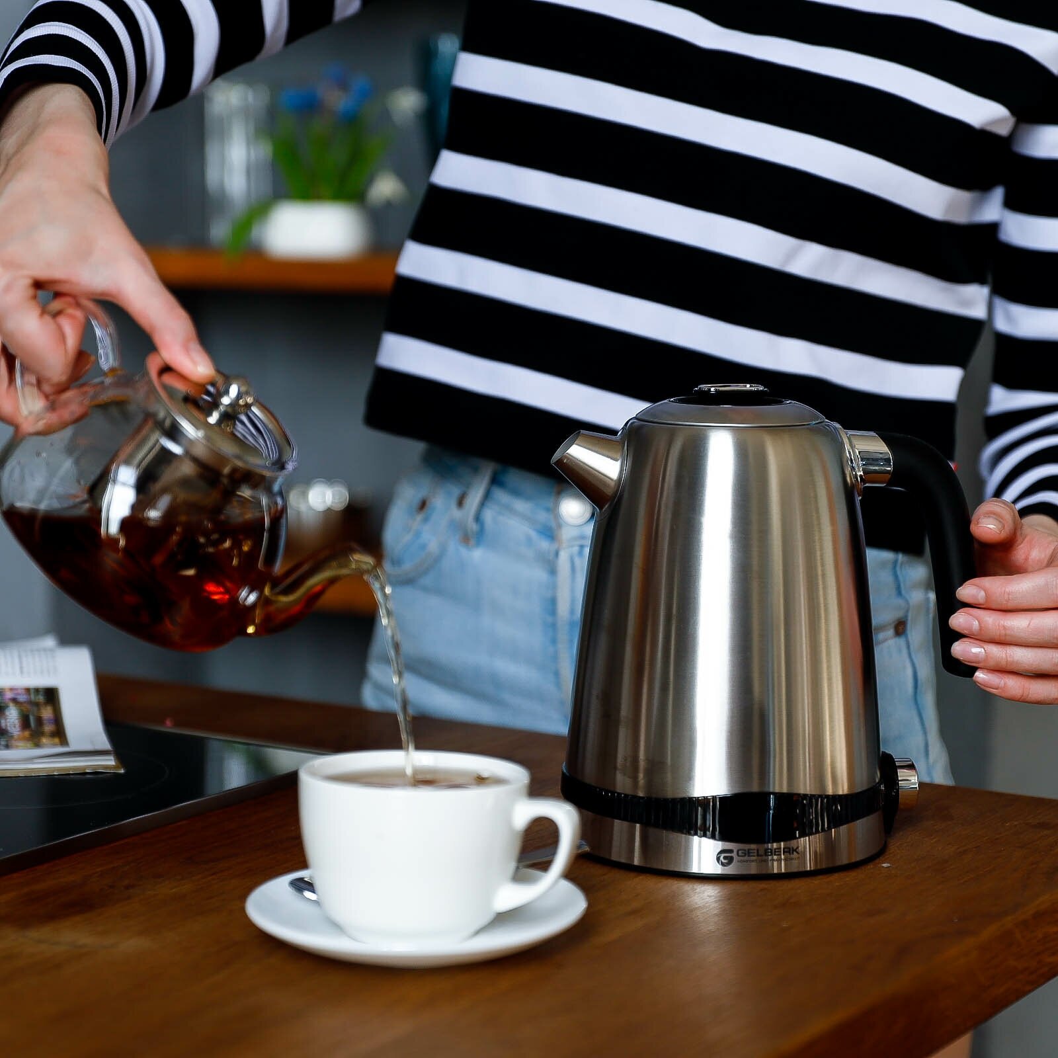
**Can I get the width of the white cup at <422, 846> (cm)? No need to be exact. Digits only.**
11

**Tell me the width of the electric kettle at <743, 635> in the real world. [cm] No need to be exact. Digits only.**
23

**Estimate the actual length of the white saucer at <479, 947>. [cm] No need to be exact. Digits only.**
13

**Estimate the camera's range to the white saucer at <479, 947>. [cm] No need to be exact. Digits only.**
93

**Please report the distance between the lens and the electric kettle at <743, 635>. [cm] No need to be exact. Digits only.**
106

**Could you tell me how long the metal spoon at <523, 860> is in the real world (cm)? No need to be exact. Digits only.**
13

**What is the direct line distance between the white cup at <422, 846> and the white saucer at <479, 947> (cm)? No need to be exact. Digits only.**
5

